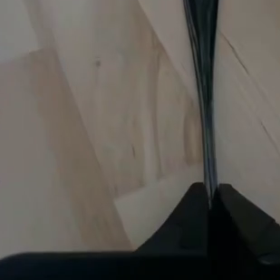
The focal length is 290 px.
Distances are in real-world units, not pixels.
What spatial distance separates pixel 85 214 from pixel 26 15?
7.7 centimetres

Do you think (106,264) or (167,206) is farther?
(167,206)

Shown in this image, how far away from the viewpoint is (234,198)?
8.8 centimetres

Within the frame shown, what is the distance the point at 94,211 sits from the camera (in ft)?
0.30

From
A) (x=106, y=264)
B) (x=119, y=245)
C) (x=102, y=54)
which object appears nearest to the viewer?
(x=106, y=264)

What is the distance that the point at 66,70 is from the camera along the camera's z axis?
0.11 m

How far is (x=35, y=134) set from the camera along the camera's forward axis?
10.1 centimetres

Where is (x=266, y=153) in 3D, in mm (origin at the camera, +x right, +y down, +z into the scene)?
(41, 4, 91)

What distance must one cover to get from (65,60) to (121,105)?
27 mm

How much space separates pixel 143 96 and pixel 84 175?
0.03 m

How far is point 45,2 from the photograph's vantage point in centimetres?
11.8

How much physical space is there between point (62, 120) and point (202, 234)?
0.06 meters

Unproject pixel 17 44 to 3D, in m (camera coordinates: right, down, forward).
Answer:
(-0.042, -0.034, 0.113)

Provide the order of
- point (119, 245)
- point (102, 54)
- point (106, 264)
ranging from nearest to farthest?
point (106, 264) → point (119, 245) → point (102, 54)

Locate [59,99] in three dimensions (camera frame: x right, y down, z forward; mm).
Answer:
(-26, -13, 104)

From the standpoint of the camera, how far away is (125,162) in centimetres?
9.5

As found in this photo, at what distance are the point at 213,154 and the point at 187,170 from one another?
0.01 m

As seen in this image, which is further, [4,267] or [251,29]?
[251,29]

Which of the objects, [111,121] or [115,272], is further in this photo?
[111,121]

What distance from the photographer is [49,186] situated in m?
0.10

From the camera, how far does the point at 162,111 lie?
0.10 metres

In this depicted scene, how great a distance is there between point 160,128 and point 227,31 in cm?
4.6

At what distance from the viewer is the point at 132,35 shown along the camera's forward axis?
0.11 metres
